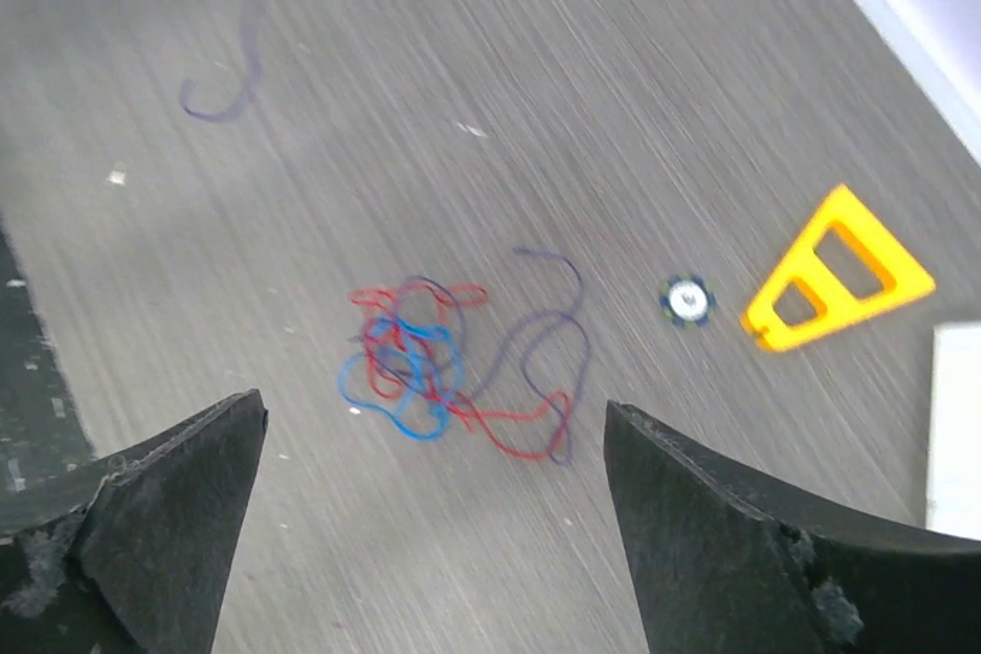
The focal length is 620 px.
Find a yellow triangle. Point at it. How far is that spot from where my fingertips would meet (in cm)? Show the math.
Where the fingertips would meet: pixel (430, 412), depth ≈ 14.9 cm
Yellow triangle: pixel (847, 219), depth ≈ 45.0 cm
Ahead = object depth − fingertip depth = 45.0 − 14.9 = 30.1 cm
Right of the fingertips ≈ 30.3 cm
Down from the fingertips ≈ -10.8 cm
Total distance = √(ahead² + right² + down²) = √(30.1² + 30.3² + (-10.8)²) = 44.1 cm
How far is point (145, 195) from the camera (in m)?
0.497
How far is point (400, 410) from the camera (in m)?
0.456
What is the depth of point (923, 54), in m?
0.485
